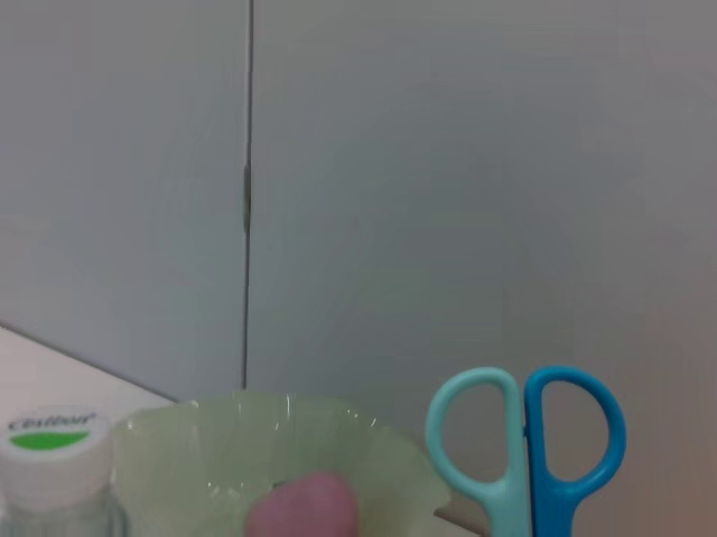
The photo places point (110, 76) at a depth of 49.3 cm.
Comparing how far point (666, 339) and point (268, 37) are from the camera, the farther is point (268, 37).
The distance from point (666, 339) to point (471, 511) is 16.8 cm.
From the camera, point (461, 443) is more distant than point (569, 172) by 7.8 cm.
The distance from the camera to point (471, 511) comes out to 42.6 cm.
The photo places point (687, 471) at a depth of 35.0 cm.
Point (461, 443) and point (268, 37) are 27.3 cm apart.
